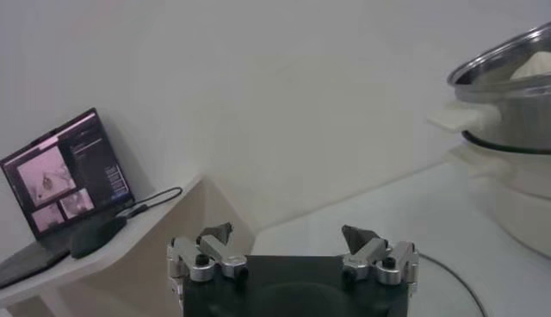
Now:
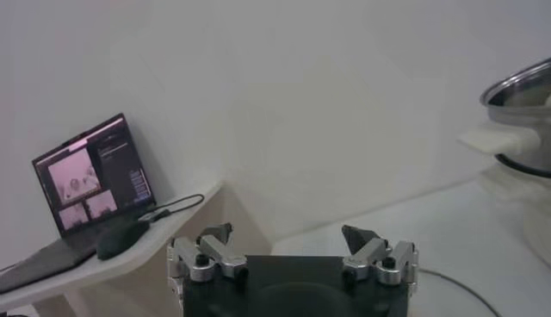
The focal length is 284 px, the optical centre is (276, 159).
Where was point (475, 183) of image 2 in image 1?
[449, 164]
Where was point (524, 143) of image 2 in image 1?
[487, 119]
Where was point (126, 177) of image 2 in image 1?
[101, 174]
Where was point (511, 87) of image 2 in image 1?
[477, 68]
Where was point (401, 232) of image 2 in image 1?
[380, 216]
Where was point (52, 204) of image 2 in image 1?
[24, 206]
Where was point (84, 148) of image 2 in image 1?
[56, 146]
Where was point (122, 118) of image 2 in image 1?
[94, 113]
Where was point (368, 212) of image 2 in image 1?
[347, 197]
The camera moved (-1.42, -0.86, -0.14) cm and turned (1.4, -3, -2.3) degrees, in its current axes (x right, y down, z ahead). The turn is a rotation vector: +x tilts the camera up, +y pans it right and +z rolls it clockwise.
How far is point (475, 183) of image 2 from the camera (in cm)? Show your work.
Match in image 1: (449, 164)
Lens distortion: small
With the camera's turn undone = (449, 164) rotated by (-1.4, 3, 2.3) degrees = (470, 179)
Shift in x = 470 − 475 = -5 px, too small to triangulate
Depth ≈ 57.7 cm
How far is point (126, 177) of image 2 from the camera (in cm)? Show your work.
Match in image 1: (101, 174)
Lens distortion: small
With the camera's turn undone = (101, 174) rotated by (-1.4, 3, 2.3) degrees = (120, 174)
Shift in x = 120 − 126 = -6 px, too small to triangulate
Depth ≈ 74.6 cm
